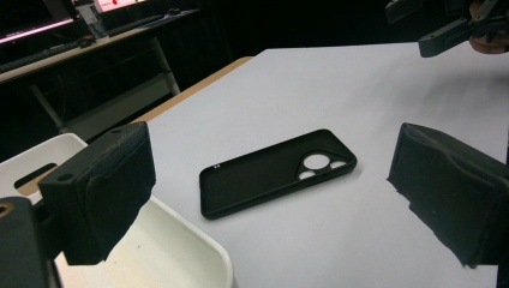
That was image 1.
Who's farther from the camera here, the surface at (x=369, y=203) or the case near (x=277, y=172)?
The case near (x=277, y=172)
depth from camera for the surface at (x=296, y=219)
236 mm
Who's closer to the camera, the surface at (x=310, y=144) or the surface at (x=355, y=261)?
The surface at (x=355, y=261)
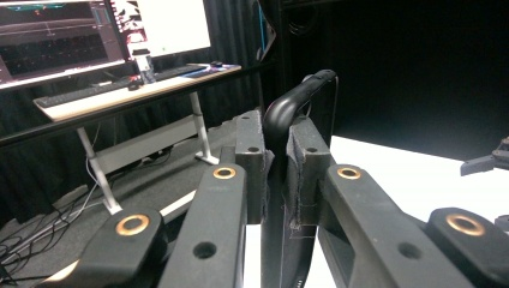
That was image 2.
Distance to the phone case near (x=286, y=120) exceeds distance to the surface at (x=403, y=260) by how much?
54 mm
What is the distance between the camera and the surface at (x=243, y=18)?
2516 mm
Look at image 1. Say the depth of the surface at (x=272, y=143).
343 mm
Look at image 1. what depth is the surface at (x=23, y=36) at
1296 mm
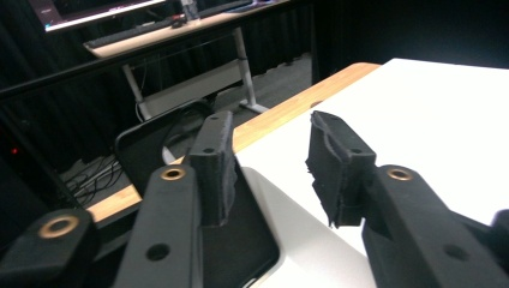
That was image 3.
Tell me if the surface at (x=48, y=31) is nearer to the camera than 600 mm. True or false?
False
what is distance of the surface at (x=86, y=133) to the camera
1800 mm
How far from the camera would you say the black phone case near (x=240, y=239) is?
224 mm
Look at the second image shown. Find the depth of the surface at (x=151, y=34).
1601 mm
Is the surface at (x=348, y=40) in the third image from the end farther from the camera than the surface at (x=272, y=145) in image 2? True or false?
True
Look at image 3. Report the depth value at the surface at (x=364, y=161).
81 mm
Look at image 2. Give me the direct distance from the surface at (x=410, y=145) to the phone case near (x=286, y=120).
1331 mm
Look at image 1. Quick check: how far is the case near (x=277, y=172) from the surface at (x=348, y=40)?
1157 mm
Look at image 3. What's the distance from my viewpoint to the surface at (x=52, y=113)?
1624 mm
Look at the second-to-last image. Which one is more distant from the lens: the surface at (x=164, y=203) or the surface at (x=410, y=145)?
The surface at (x=164, y=203)
